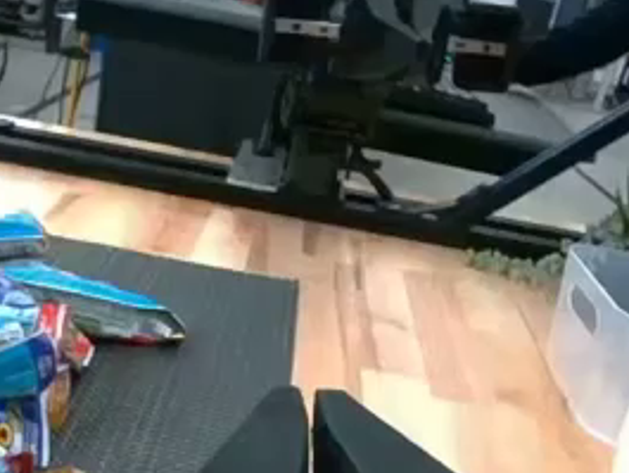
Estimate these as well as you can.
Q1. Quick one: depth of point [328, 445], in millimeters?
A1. 88 mm

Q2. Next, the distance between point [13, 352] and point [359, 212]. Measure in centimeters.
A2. 57.6 cm

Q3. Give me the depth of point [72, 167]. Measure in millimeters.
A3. 912 mm

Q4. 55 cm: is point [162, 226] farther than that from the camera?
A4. Yes

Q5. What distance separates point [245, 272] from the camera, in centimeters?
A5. 68.0 cm

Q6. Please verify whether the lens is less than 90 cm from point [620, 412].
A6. Yes

